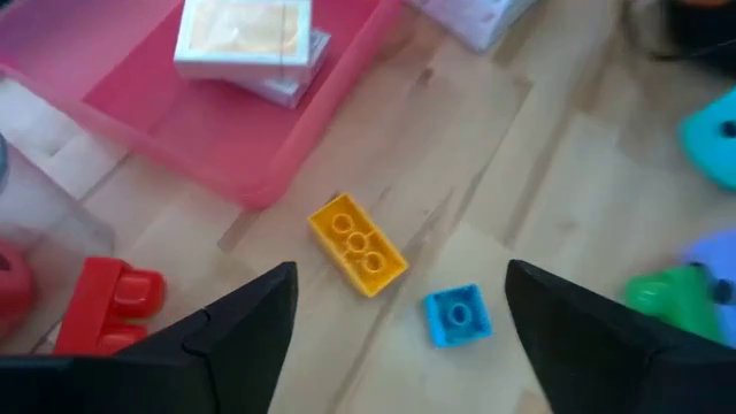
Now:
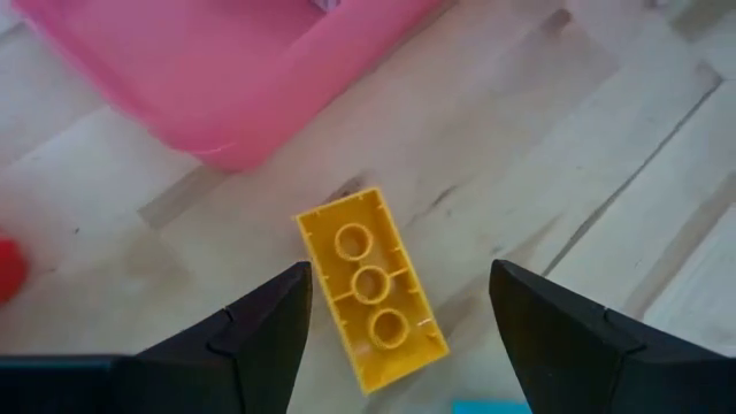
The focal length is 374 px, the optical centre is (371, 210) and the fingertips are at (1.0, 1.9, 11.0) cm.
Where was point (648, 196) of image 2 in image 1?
[504, 162]
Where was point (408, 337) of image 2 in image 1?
[385, 264]
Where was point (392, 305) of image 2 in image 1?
[372, 250]
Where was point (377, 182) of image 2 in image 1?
[346, 192]
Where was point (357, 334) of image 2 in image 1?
[358, 269]
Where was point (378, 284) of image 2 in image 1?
[361, 241]
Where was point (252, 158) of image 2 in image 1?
[275, 194]
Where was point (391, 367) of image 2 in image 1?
[380, 281]
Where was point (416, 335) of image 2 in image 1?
[389, 262]
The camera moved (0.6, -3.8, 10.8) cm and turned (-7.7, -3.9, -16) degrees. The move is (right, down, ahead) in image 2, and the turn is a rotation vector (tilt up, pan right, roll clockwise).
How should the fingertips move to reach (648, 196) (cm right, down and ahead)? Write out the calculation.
In image 1: (504, 162)
Lens distortion: small
Corrected for the turn = (504, 162) rotated by (7.7, 3.9, 16) degrees = (552, 153)
Shift in x = 552 - 648 = -96 px
Pixels from centre = 552 - 371 = 181 px
Depth = (focal length * move right - pixels from centre * move ahead) / shift = (374 * 0.6 - 181 * 10.8) / (-96) = (224.4 - 1954.8) / (-96) = -1730.4 / (-96) = 18.0 cm
Right of the camera: about 13.5 cm
Down from the camera: about -0.7 cm
Offset = (right, down, depth) - fingertips = (13.5, -0.7, 18.0) - (1.0, 1.9, 11.0) = (12.5, -2.6, 7.0) cm
Between the fingers? no
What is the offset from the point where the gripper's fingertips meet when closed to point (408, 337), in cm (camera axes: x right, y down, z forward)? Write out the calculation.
In image 1: (385, 264)
Lens distortion: small
Corrected for the turn = (385, 264) rotated by (7.7, 3.9, 16) degrees = (402, 219)
Shift in y = 219 - 337 = -118 px
Pixels from centre = 219 - 210 = 9 px
Depth = (focal length * move down - pixels from centre * move ahead) / shift = (374 * (-3.8) - 9 * 10.8) / (-118) = (-1421.2 - 97.2) / (-118) = -1518.4 / (-118) = 12.9 cm
Right of the camera = (x - centre x) * depth / focal length = (408 - 371) * 12.9 / 374 = 1.3 cm
Down from the camera = (y - centre y) * depth / focal length = (337 - 210) * 12.9 / 374 = 4.4 cm
Offset = (right, down, depth) - fingertips = (1.3, 4.4, 12.9) - (1.0, 1.9, 11.0) = (0.3, 2.5, 1.9) cm
Between the fingers? no
